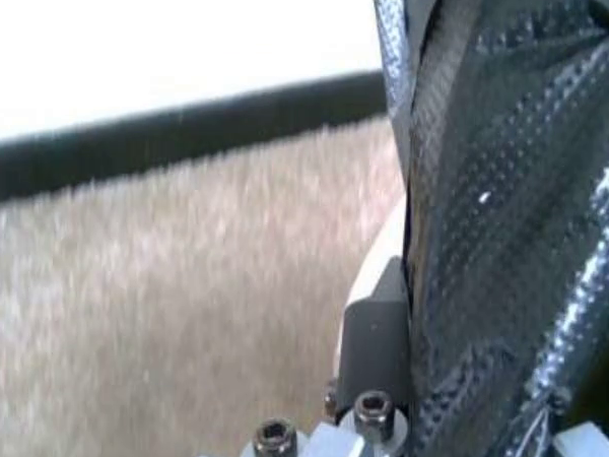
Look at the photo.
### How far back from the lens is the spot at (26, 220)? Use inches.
In this image, the depth of the spot at (26, 220) is roughly 18.6 inches.

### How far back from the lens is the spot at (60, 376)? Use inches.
In this image, the depth of the spot at (60, 376) is roughly 16.3 inches.

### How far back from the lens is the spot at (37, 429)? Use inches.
In this image, the depth of the spot at (37, 429) is roughly 15.5 inches.

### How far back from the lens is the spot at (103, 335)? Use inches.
In this image, the depth of the spot at (103, 335) is roughly 17.0 inches.

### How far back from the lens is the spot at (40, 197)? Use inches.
In this image, the depth of the spot at (40, 197) is roughly 19.0 inches.

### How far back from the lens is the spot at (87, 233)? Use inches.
In this image, the depth of the spot at (87, 233) is roughly 18.6 inches.

